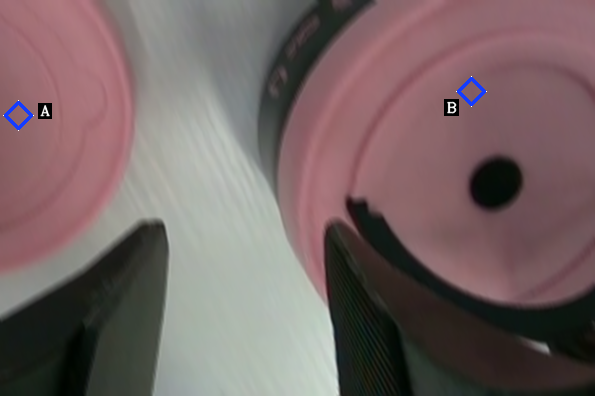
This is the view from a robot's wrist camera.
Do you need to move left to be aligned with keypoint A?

Yes

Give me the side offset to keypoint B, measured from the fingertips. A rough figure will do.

Right by 0.06 meters

